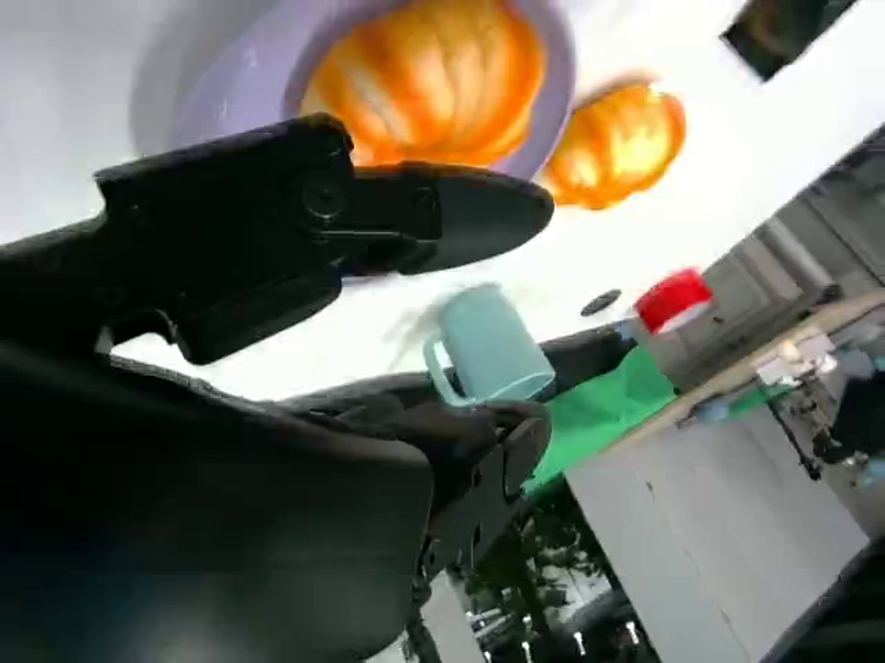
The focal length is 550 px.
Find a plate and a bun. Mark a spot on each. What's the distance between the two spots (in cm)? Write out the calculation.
Plate: pixel (235, 83), depth ≈ 19.9 cm
Bun: pixel (430, 68), depth ≈ 20.2 cm
Gap across the image ≈ 7.2 cm
Depth gap = 20.2 − 19.9 = 0.3 cm
Total distance = √(gap across the image² + depth gap²) = √(7.2² + 0.3²) = 7.2 cm
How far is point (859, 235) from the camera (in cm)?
144.1
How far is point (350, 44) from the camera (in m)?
0.201
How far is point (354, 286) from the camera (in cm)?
38.7
